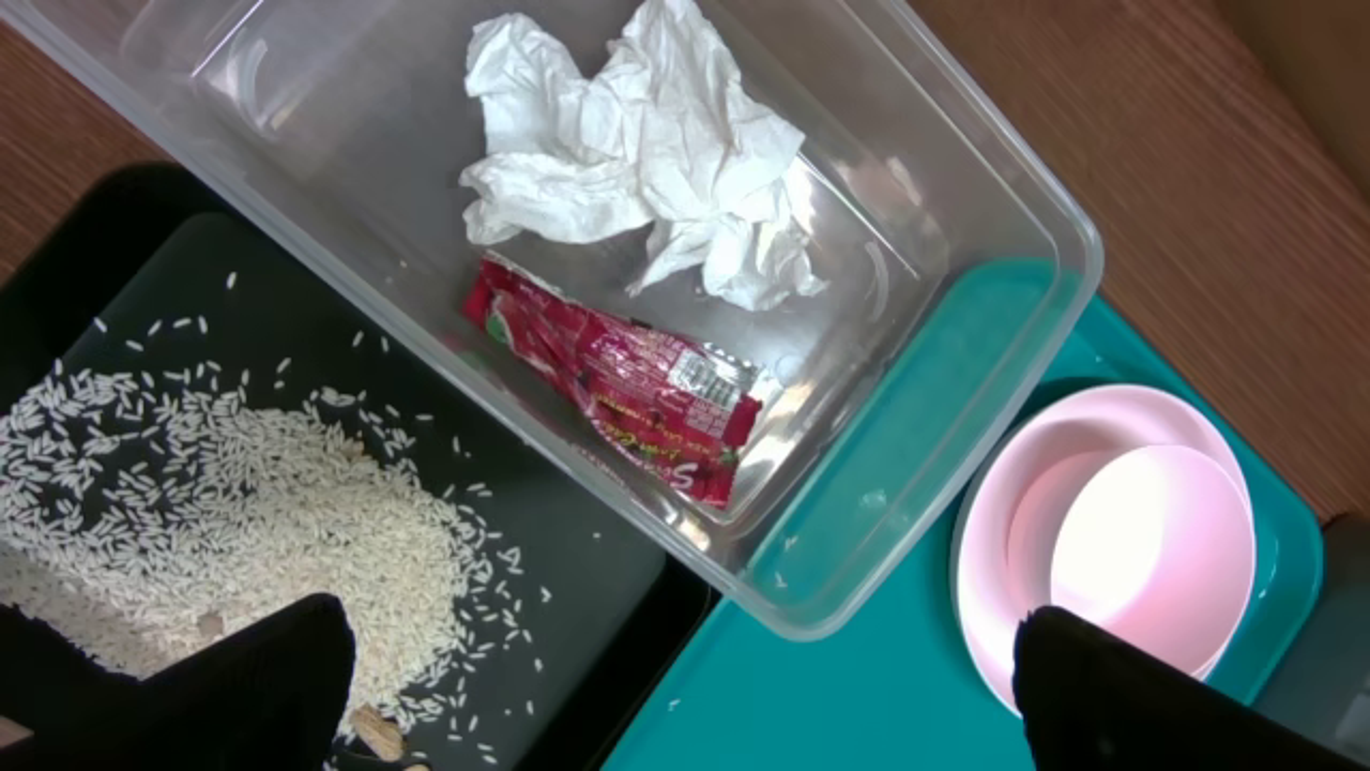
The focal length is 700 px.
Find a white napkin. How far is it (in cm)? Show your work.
Position in the image: (630, 148)
Endpoints: (489, 155), (795, 155)
Size in the image = 795 - 489 = 306 px
Physical size ≈ 11.9 cm
Depth = focal length × physical size / size in the image = 700 × 11.9 / 306 = 27.2 cm
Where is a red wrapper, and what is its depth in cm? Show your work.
Position in the image: (658, 388)
Endpoints: (465, 305), (743, 444)
Size in the image = √((743 - 465)² + (444 - 305)²) = 311 px
Physical size ≈ 13.1 cm
Depth = focal length × physical size / size in the image = 700 × 13.1 / 311 = 29.5 cm
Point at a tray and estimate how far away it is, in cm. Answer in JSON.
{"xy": [868, 699], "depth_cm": 35.5}
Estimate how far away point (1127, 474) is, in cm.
33.5
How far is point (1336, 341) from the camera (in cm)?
41.8
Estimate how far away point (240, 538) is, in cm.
28.4
